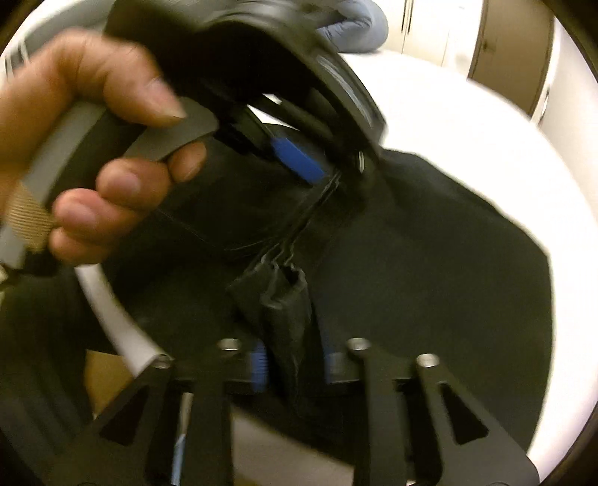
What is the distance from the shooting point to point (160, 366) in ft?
0.201

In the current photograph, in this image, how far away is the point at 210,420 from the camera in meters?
0.045

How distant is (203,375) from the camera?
0.200ft

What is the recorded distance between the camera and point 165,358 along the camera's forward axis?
66 mm

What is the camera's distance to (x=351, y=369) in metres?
0.069

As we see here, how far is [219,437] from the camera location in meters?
0.040

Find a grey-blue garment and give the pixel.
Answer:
(355,26)

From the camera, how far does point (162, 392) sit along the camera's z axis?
50 millimetres
